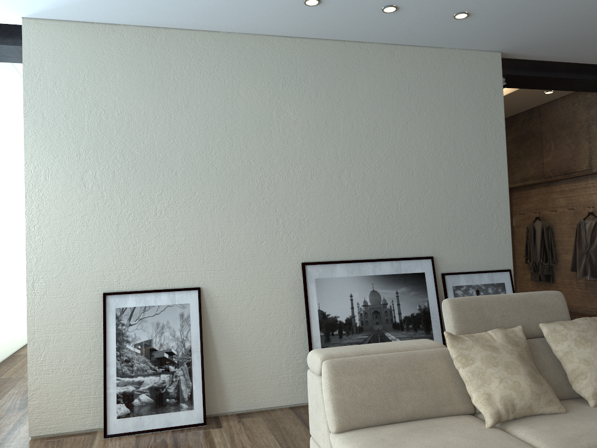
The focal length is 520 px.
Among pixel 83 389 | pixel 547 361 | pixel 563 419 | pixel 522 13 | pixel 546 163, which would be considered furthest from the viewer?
pixel 546 163

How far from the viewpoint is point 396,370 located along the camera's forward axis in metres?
2.64

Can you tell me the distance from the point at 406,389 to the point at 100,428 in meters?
2.37

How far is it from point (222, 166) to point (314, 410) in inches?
81.1

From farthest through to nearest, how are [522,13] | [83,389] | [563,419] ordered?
1. [522,13]
2. [83,389]
3. [563,419]

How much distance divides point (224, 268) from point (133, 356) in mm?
916

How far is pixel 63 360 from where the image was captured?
12.1 ft

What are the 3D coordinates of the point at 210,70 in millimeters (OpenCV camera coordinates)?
(-696, -1206, 4074)

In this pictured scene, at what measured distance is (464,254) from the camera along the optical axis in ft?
15.0

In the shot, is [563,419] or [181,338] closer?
[563,419]

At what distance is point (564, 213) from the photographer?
21.6 feet

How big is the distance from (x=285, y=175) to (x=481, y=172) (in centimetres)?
183

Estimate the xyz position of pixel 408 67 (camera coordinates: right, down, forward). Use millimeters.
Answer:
(969, -1368, 4536)

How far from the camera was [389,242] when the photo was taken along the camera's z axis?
4.40 meters

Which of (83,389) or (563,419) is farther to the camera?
(83,389)

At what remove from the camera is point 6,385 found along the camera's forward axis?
512 cm

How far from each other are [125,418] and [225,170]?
6.39 feet

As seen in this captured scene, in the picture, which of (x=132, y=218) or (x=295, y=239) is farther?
(x=295, y=239)

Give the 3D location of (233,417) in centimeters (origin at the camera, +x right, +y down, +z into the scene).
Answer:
(-49, 146, 391)

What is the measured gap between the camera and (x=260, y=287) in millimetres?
4091

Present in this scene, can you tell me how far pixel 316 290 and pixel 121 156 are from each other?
182 centimetres

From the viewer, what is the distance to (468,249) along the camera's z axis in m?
4.60

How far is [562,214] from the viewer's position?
662cm
